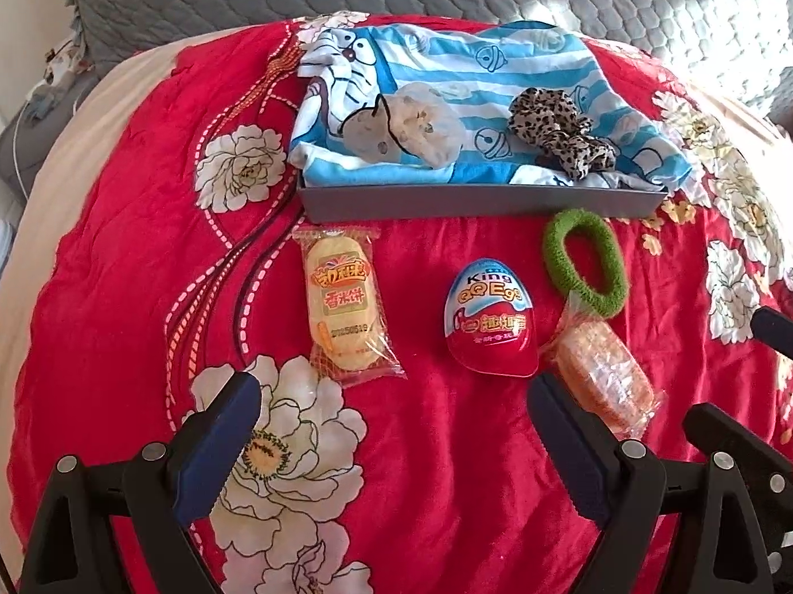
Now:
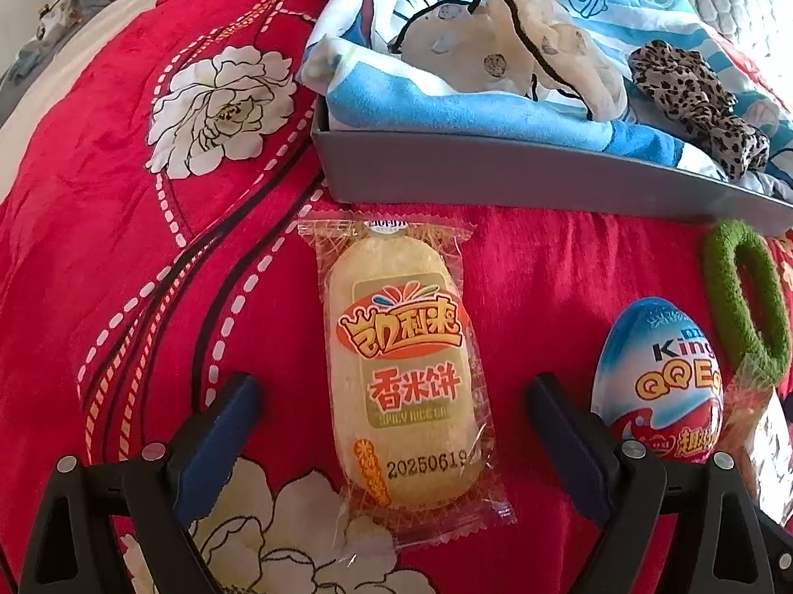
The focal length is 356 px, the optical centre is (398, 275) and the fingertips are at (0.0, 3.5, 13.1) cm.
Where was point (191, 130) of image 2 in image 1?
[224, 183]
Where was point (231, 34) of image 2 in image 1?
[239, 113]
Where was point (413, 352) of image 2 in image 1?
[343, 284]
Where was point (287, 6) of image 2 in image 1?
[275, 92]
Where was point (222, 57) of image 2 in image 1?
[237, 134]
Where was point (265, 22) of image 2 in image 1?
[262, 105]
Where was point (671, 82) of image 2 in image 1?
[531, 121]
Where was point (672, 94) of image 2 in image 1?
[531, 129]
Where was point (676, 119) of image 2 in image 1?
[536, 146]
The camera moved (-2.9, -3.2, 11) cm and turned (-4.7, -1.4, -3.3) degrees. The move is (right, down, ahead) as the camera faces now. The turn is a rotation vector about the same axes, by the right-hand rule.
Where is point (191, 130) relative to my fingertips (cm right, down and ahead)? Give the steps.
Match in image 1: (224, 183)
Lens distortion: too large to triangulate
Estimated depth ≈ 13.6 cm
Right of the camera ≈ -9.7 cm
Down from the camera ≈ -6.8 cm
From the fingertips = (right, down, depth) - fingertips = (-9.7, -6.8, 13.6) - (0.0, 3.5, 13.1) = (-9.7, -10.3, 0.5) cm
Between the fingers? no
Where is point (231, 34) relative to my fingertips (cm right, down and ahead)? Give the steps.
Match in image 1: (239, 113)
Lens distortion: too large to triangulate
Estimated depth ≈ 17.2 cm
Right of the camera ≈ -10.9 cm
Down from the camera ≈ -15.7 cm
From the fingertips = (right, down, depth) - fingertips = (-10.9, -15.7, 17.2) - (0.0, 3.5, 13.1) = (-10.9, -19.2, 4.1) cm
Between the fingers? no
